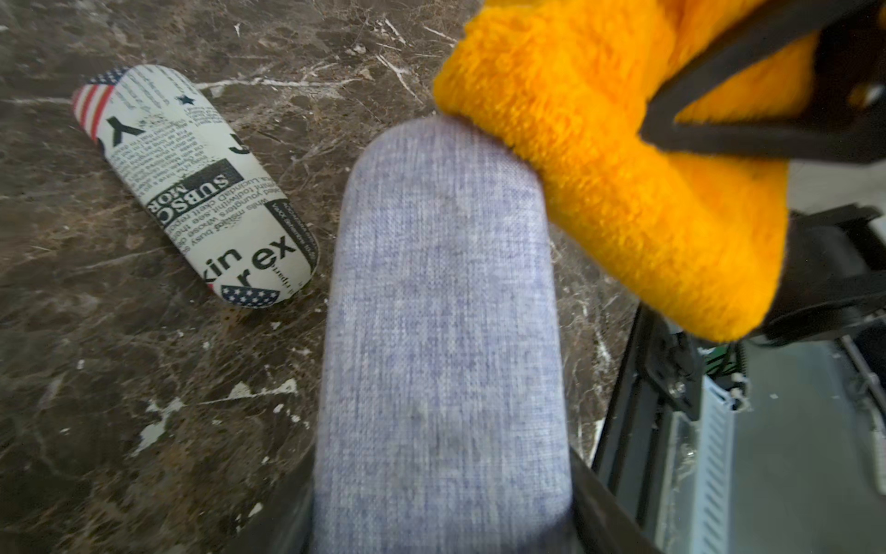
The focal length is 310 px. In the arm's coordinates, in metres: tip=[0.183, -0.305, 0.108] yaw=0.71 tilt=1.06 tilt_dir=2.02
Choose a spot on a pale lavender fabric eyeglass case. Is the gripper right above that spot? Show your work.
Pale lavender fabric eyeglass case: at (440, 335)
Spot straight below the gripper: (439, 451)
Offset right in the picture: about -0.016 m
Offset up in the picture: about 0.020 m
Picture right, in the arm's axes = (cos(yaw), sin(yaw)) = (cos(0.71), sin(0.71)) = (0.758, 0.652)
Picture up, in the arm's axes = (-sin(yaw), cos(yaw)) = (-0.652, 0.758)
Move = offset right * picture right + offset up * picture up = -0.016 * (0.758, 0.652) + 0.020 * (-0.652, 0.758) = (-0.025, 0.005) m
Target = tip + move = (0.183, -0.305) + (-0.025, 0.005) = (0.158, -0.300) m
Distance to move = sqrt((-0.025)^2 + 0.005^2) = 0.025 m
Lined up (within 0.02 m)? 0.025 >= 0.02, so no
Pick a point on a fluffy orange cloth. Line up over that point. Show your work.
Fluffy orange cloth: at (624, 167)
Spot straight below the gripper: (439, 451)
Offset right in the picture: about 0.026 m
Offset up in the picture: about 0.062 m
Picture right, in the arm's axes = (cos(yaw), sin(yaw)) = (cos(0.71), sin(0.71)) = (0.758, 0.652)
Picture up, in the arm's axes = (-sin(yaw), cos(yaw)) = (-0.652, 0.758)
Move = offset right * picture right + offset up * picture up = 0.026 * (0.758, 0.652) + 0.062 * (-0.652, 0.758) = (-0.021, 0.064) m
Target = tip + move = (0.183, -0.305) + (-0.021, 0.064) = (0.162, -0.241) m
Distance to move = sqrt((-0.021)^2 + 0.064^2) = 0.067 m
Lined up before moving (within 0.02 m)? 0.067 >= 0.02, so no
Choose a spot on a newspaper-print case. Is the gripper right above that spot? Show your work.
Newspaper-print case: at (192, 182)
Spot straight below the gripper: (439, 451)
Offset right in the picture: about -0.114 m
Offset up in the picture: about 0.116 m
Picture right, in the arm's axes = (cos(yaw), sin(yaw)) = (cos(0.71), sin(0.71)) = (0.758, 0.652)
Picture up, in the arm's axes = (-sin(yaw), cos(yaw)) = (-0.652, 0.758)
Move = offset right * picture right + offset up * picture up = -0.114 * (0.758, 0.652) + 0.116 * (-0.652, 0.758) = (-0.162, 0.014) m
Target = tip + move = (0.183, -0.305) + (-0.162, 0.014) = (0.021, -0.291) m
Distance to move = sqrt((-0.162)^2 + 0.014^2) = 0.163 m
Lined up (within 0.02 m)? 0.163 >= 0.02, so no
